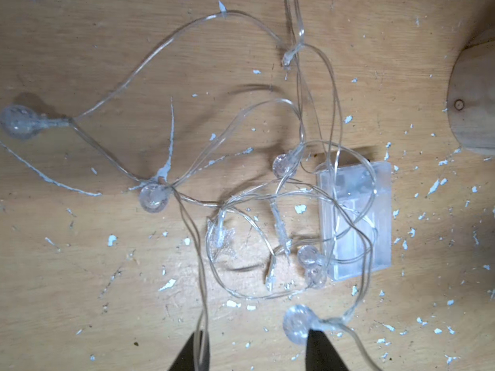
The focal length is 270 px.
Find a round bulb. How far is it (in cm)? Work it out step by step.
Position in the image: (301, 320)
Edges: (287, 337), (310, 309)
Apparent size = √((310 - 287)² + (337 - 309)²) = 36 px
Physical size ≈ 2.8 cm
Depth = focal length × physical size / apparent size = 270 × 2.8 / 36 = 21.0 cm
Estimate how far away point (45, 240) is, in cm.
15.7
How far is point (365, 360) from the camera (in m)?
0.24
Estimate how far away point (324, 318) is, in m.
0.22
